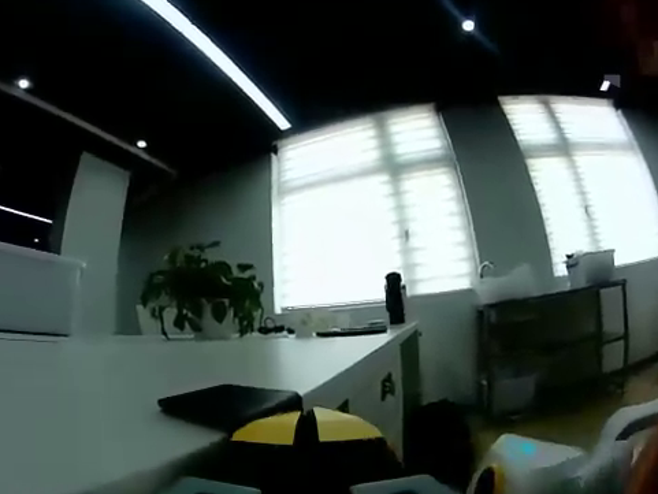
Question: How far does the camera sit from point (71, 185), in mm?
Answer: 2087mm

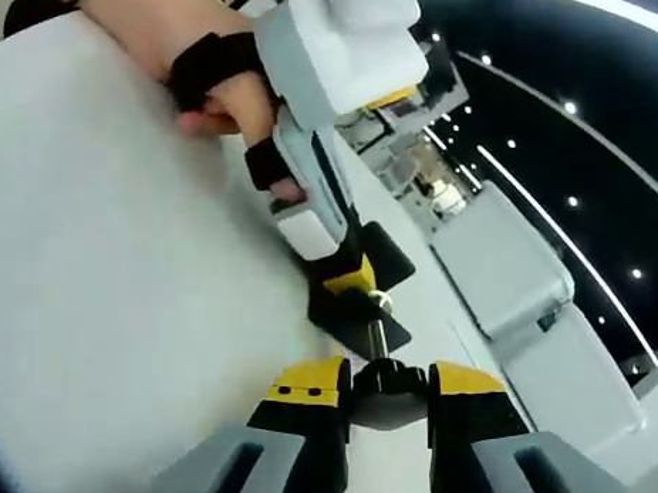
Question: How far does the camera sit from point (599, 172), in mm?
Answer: 2454mm

